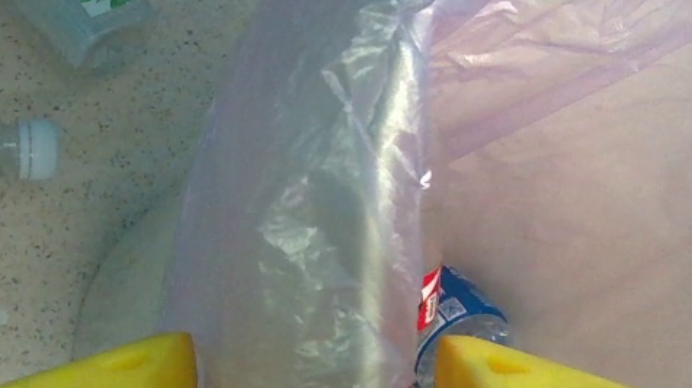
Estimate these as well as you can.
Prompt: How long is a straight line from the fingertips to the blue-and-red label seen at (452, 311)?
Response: roughly 0.237 m

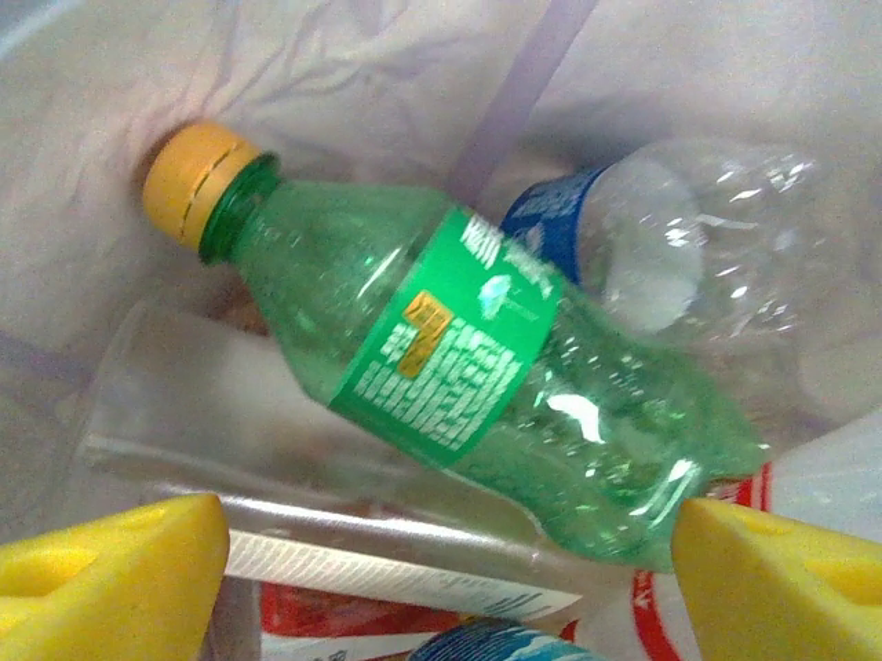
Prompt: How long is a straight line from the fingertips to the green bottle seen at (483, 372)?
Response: roughly 0.032 m

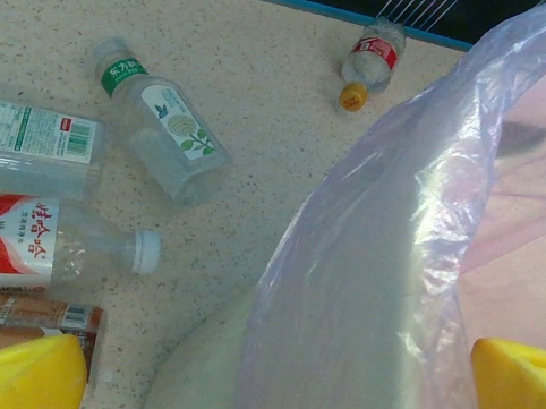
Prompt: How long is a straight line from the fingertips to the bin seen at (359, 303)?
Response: roughly 0.026 m

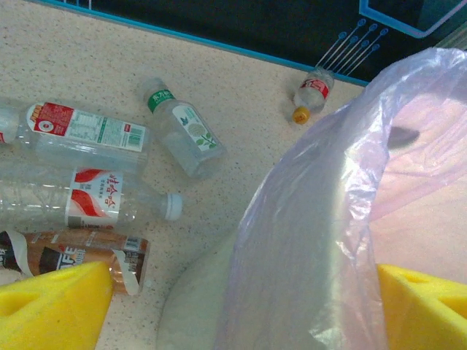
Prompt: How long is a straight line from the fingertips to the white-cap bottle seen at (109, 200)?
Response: roughly 0.234 m

